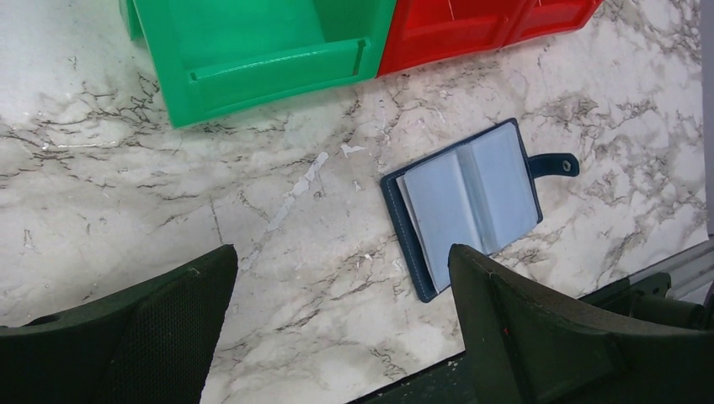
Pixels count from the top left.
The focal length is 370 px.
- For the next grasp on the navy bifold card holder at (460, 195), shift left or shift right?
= right
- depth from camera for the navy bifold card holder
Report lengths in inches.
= 11.5
